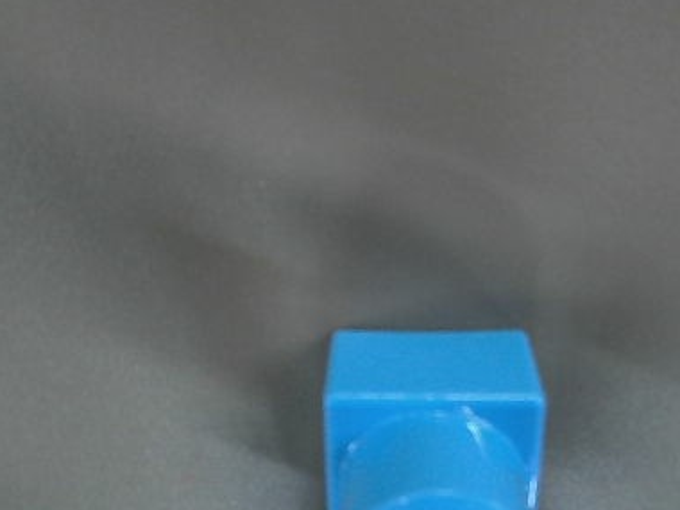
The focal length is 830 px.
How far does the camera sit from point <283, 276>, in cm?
Maybe 14.2 cm.
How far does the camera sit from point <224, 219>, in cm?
Maybe 13.8 cm.
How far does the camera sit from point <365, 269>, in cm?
Maybe 14.1 cm.
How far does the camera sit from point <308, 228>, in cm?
Maybe 13.8 cm.
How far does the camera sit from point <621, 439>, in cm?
Maybe 15.3 cm.
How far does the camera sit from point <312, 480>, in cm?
Maybe 16.1 cm.
